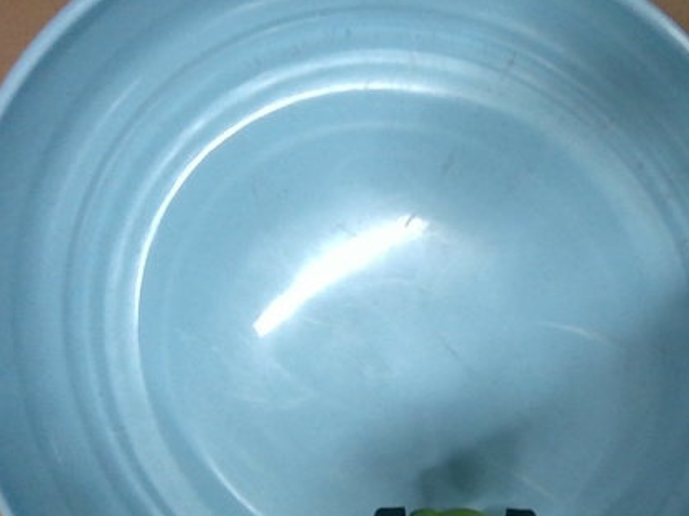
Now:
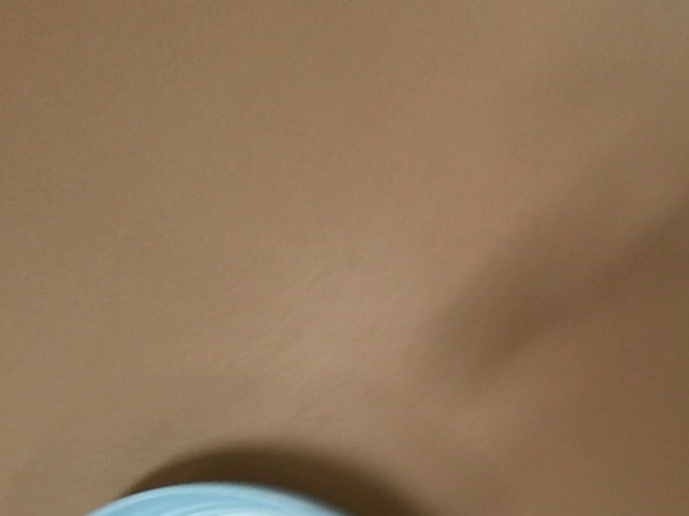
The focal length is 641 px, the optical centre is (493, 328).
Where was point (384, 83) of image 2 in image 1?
out of view
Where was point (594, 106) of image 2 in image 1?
out of view
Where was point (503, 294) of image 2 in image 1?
out of view
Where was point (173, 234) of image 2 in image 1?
out of view
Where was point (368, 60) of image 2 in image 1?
out of view
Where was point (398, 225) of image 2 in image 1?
out of view
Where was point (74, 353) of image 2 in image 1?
out of view
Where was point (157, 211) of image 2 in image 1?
out of view
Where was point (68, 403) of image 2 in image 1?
out of view
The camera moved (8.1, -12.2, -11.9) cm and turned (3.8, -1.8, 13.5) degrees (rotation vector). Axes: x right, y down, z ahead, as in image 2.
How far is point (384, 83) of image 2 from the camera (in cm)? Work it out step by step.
Match in image 1: out of view, so can't triangulate
Depth ~ 23.2 cm
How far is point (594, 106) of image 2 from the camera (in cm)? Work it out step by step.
Match in image 1: out of view, so can't triangulate
Depth ~ 22.7 cm
